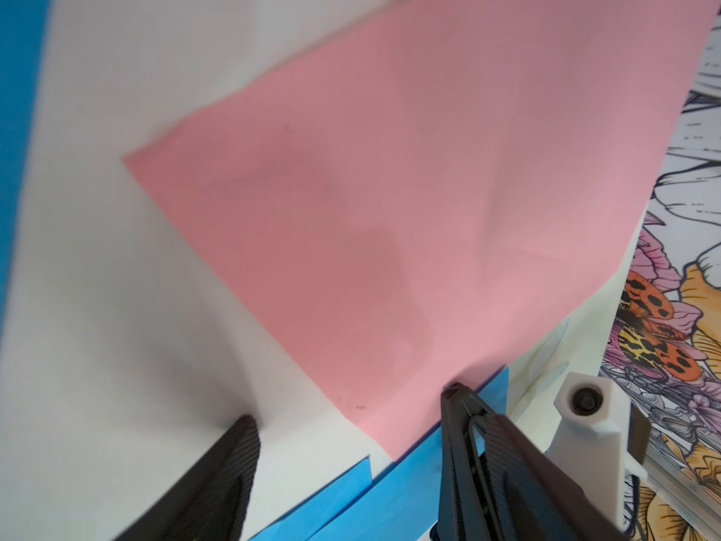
> Check the distance from my fingertips to the pink sheet at [410, 194]. (in mm) Just the number.
70
> How far left or right of the fingertips is the half-hidden bright blue paper sheet at [308, 517] (mm)? Just the number. Count right as positive.
-32
> How far forward until the jaws are level with the half-hidden bright blue paper sheet at [308, 517] (mm)? Just the number.
14
> What's the image-vertical offset of the half-hidden bright blue paper sheet at [308, 517] from the gripper's line in the wrist camera (mm)? Just the number. Positive means down.
77
